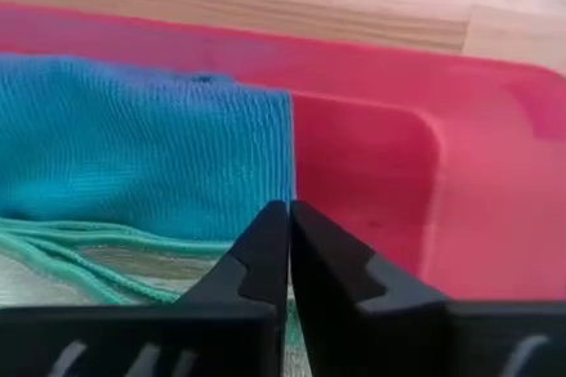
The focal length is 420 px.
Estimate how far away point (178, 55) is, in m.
0.17
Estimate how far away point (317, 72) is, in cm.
16.6
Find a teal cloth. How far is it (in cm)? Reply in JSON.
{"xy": [50, 138], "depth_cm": 13.2}
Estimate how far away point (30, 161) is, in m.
0.14
